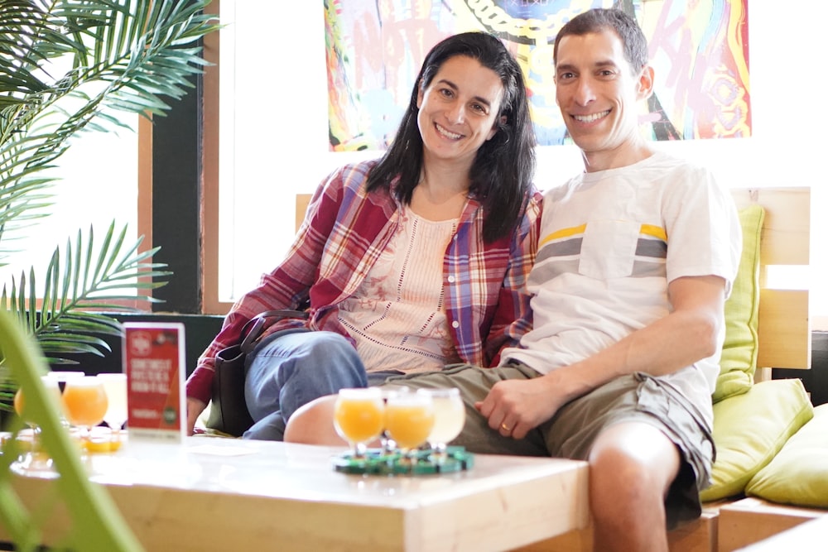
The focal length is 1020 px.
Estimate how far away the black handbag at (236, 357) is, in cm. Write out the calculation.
Endpoints: (277, 310), (214, 431)
Real span: about 31.6 cm
Span in the image = sqrt((277 - 214)^2 + (431 - 310)^2) = 136 px
Depth = focal length * real span / span in the image = 1020 * 31.6 / 136 = 237.0 cm
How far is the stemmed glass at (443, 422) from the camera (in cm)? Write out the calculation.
Endpoints: (431, 389), (444, 461)
Real span: about 11.3 cm
Span in the image = sqrt((444 - 431)^2 + (461 - 389)^2) = 73 px
Depth = focal length * real span / span in the image = 1020 * 11.3 / 73 = 157.9 cm
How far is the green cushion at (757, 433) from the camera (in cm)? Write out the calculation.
Endpoints: (803, 385), (701, 497)
Real span: about 32.3 cm
Span in the image = sqrt((803 - 701)^2 + (497 - 385)^2) = 151 px
Depth = focal length * real span / span in the image = 1020 * 32.3 / 151 = 218.2 cm
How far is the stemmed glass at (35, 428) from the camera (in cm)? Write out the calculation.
Endpoints: (40, 378), (50, 465)
Real span: about 14.4 cm
Span in the image = sqrt((50 - 40)^2 + (465 - 378)^2) = 88 px
Depth = focal length * real span / span in the image = 1020 * 14.4 / 88 = 166.9 cm
